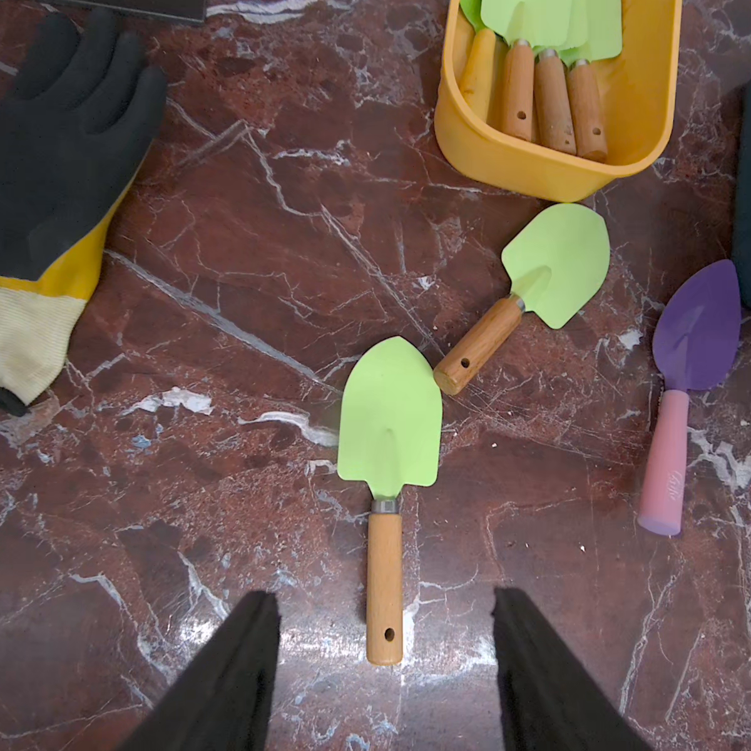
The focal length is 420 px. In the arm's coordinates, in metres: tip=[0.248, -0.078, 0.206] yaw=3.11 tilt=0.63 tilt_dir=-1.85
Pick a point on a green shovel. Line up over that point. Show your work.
Green shovel: at (388, 416)
Going straight down, the gripper lands at: (331, 496)
Offset right in the picture ~ 0.039 m
Offset up in the picture ~ 0.051 m
Picture right, in the arm's axes = (cos(yaw), sin(yaw)) = (cos(3.11), sin(3.11)) = (-1.000, 0.032)
Picture up, in the arm's axes = (-sin(yaw), cos(yaw)) = (-0.032, -1.000)
Move = offset right * picture right + offset up * picture up = 0.039 * (-1.000, 0.032) + 0.051 * (-0.032, -1.000) = (-0.041, -0.050) m
Target = tip + move = (0.248, -0.078) + (-0.041, -0.050) = (0.207, -0.128) m
Distance to move = sqrt((-0.041)**2 + (-0.050)**2) = 0.065 m
Already lined up (within 0.02 m)? 0.065 >= 0.02, so no
